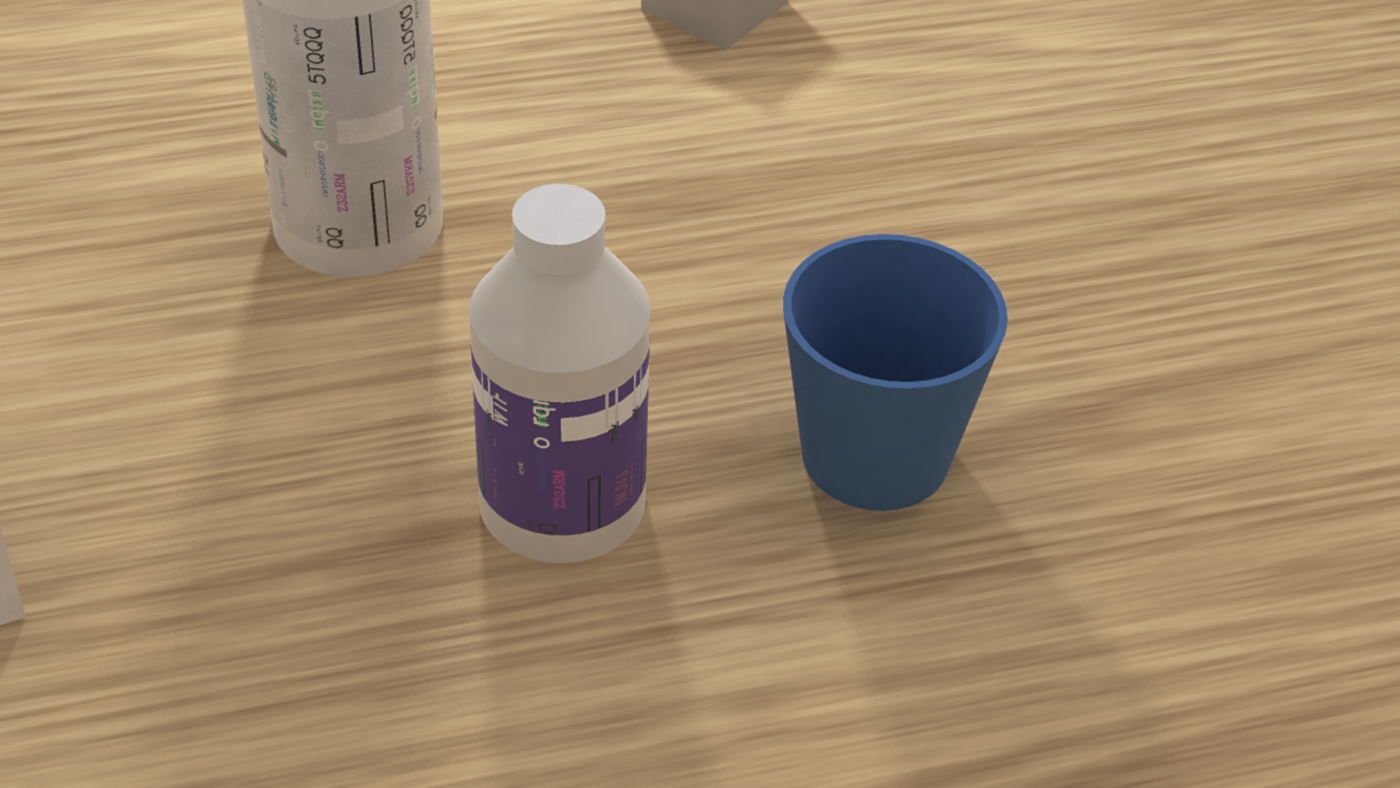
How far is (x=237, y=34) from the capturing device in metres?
1.009

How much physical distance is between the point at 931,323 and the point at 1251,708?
0.180 meters

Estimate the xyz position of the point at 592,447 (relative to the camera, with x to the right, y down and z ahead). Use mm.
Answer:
(-36, 18, 757)

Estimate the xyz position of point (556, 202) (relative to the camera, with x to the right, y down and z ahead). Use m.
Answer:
(-0.047, -0.062, 0.724)

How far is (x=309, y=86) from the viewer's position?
0.831 metres

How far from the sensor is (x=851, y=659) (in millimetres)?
771

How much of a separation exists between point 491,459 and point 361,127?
153 millimetres

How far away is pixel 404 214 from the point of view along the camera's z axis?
886 mm

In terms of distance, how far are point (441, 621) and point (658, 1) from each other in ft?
1.195

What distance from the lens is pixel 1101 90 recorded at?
1.002 m

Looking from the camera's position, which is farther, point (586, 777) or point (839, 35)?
point (839, 35)

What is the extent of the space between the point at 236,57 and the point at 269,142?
146 millimetres

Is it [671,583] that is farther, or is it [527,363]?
[671,583]

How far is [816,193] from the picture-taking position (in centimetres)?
94.5

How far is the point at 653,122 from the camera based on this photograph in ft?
3.198

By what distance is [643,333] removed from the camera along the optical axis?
2.436 feet

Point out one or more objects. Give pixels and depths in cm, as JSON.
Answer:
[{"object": "bottle", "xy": [560, 384], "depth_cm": 73.2}]

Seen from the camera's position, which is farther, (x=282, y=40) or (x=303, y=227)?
(x=303, y=227)
